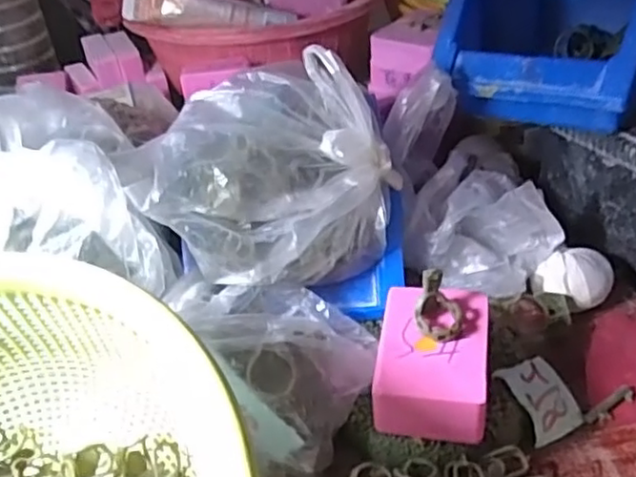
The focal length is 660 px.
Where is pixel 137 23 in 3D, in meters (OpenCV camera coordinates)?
(-0.154, -0.184, 0.562)

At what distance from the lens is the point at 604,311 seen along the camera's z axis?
0.387 meters

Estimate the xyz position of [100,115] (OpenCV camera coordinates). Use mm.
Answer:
(-128, -72, 387)

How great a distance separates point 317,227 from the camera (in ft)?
1.091

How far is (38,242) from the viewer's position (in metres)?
0.291

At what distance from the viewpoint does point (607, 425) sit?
324 mm

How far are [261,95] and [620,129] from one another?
8.33 inches

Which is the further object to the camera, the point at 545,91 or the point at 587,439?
the point at 545,91

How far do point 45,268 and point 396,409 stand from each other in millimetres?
154

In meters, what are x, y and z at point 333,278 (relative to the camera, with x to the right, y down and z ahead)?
(0.008, 0.022, 0.359)

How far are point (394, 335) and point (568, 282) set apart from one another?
12.8 centimetres

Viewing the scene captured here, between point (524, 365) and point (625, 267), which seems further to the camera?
point (625, 267)

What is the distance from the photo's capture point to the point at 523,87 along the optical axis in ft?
1.247

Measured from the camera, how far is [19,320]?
0.251 metres

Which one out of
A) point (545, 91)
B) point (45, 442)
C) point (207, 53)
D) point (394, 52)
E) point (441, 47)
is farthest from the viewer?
point (207, 53)

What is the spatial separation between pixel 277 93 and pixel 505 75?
14.1 centimetres

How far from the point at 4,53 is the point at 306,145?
1.613 feet

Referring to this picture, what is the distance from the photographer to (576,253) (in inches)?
15.09

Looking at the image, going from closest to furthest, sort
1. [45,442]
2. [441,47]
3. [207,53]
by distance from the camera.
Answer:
[45,442], [441,47], [207,53]

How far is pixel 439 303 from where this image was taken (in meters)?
0.312

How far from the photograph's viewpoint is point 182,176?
300mm

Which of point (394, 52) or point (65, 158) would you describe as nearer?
point (65, 158)

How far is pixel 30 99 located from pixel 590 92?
30.8 cm
